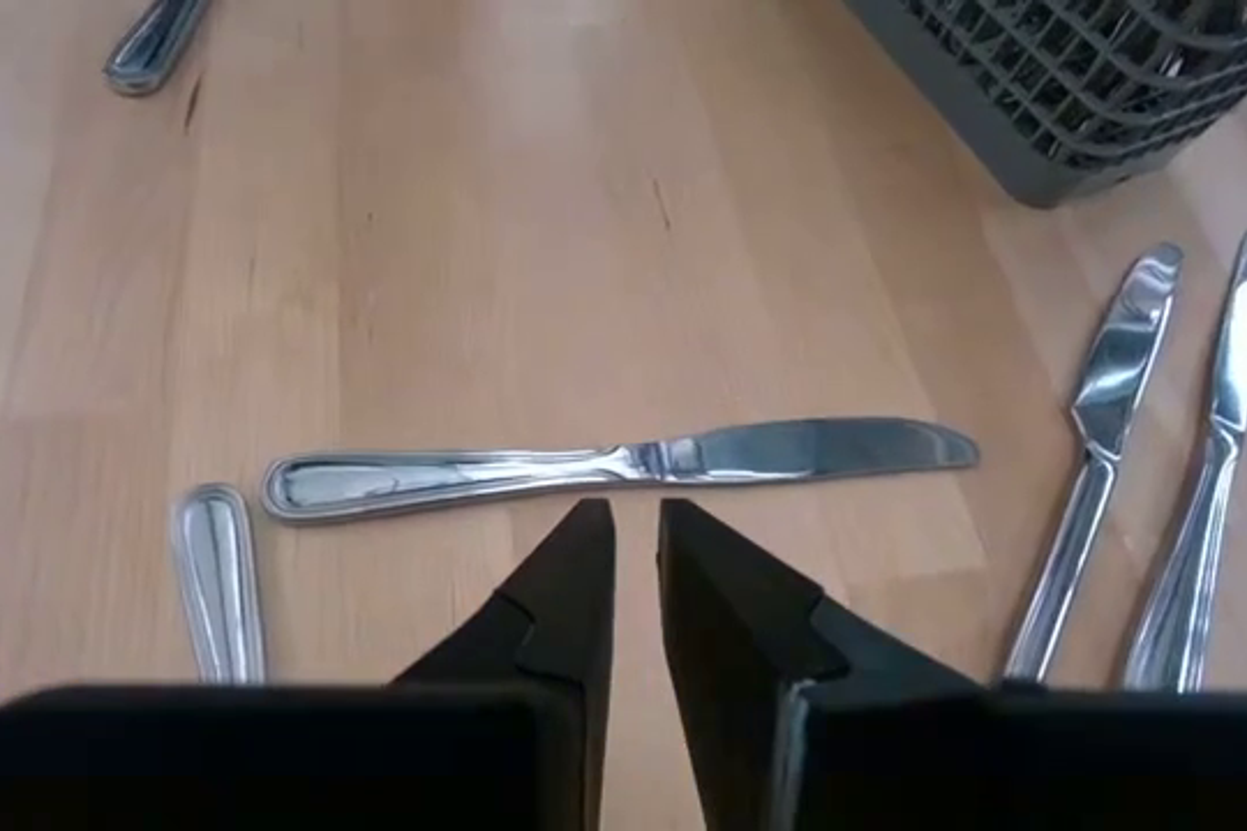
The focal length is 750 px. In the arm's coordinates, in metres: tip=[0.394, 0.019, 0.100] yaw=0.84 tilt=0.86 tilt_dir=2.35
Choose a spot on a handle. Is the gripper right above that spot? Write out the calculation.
Handle: at (1038, 635)
Where the gripper would land: (578, 666)
Offset right in the image ≈ 0.132 m
Offset up in the image ≈ 0.011 m
Image right, in the arm's axes = (cos(yaw), sin(yaw)) = (cos(0.84), sin(0.84)) = (0.667, 0.745)
Image up, in the arm's axes = (-sin(yaw), cos(yaw)) = (-0.745, 0.667)
Move = offset right · image right + offset up · image up = 0.132 · (0.667, 0.745) + 0.011 · (-0.745, 0.667) = (0.080, 0.106) m
Target = tip + move = (0.394, 0.019) + (0.080, 0.106) = (0.474, 0.125) m
Distance to move = √(0.080² + 0.106²) = 0.133 m
Lined up (within 0.02 m)? 0.133 ≥ 0.02, so no
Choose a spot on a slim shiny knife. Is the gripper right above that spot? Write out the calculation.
Slim shiny knife: at (324, 485)
Where the gripper would land: (578, 666)
Offset right in the image ≈ -0.071 m
Offset up in the image ≈ 0.046 m
Image right, in the arm's axes = (cos(yaw), sin(yaw)) = (cos(0.84), sin(0.84)) = (0.667, 0.745)
Image up, in the arm's axes = (-sin(yaw), cos(yaw)) = (-0.745, 0.667)
Move = offset right · image right + offset up · image up = -0.071 · (0.667, 0.745) + 0.046 · (-0.745, 0.667) = (-0.082, -0.022) m
Target = tip + move = (0.394, 0.019) + (-0.082, -0.022) = (0.312, -0.003) m
Distance to move = √((-0.082)² + (-0.022)²) = 0.085 m
Lined up (within 0.02 m)? 0.085 ≥ 0.02, so no
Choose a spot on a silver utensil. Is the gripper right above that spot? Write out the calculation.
Silver utensil: at (1171, 638)
Where the gripper would land: (578, 666)
Offset right in the image ≈ 0.173 m
Offset up in the image ≈ 0.010 m
Image right, in the arm's axes = (cos(yaw), sin(yaw)) = (cos(0.84), sin(0.84)) = (0.667, 0.745)
Image up, in the arm's axes = (-sin(yaw), cos(yaw)) = (-0.745, 0.667)
Move = offset right · image right + offset up · image up = 0.173 · (0.667, 0.745) + 0.010 · (-0.745, 0.667) = (0.108, 0.136) m
Target = tip + move = (0.394, 0.019) + (0.108, 0.136) = (0.502, 0.155) m
Distance to move = √(0.108² + 0.136²) = 0.174 m
Lined up (within 0.02 m)? 0.174 ≥ 0.02, so no
